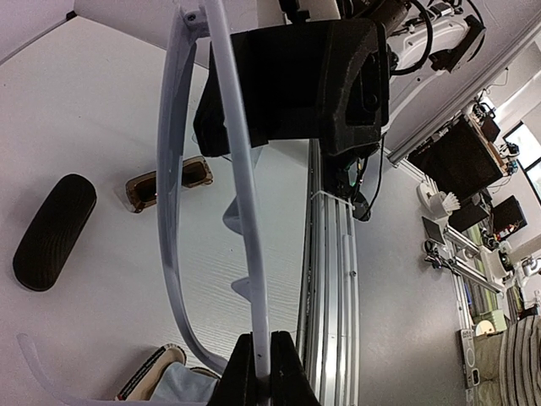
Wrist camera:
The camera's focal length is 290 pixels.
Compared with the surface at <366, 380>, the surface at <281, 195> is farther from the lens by 0.15 m.
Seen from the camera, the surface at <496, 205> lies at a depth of 3.86 m.
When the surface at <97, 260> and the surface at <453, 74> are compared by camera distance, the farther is the surface at <453, 74>.
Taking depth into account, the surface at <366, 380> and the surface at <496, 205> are 5.20 m apart.
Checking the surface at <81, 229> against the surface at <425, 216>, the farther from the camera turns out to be the surface at <425, 216>.
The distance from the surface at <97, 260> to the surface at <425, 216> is 0.86 m.
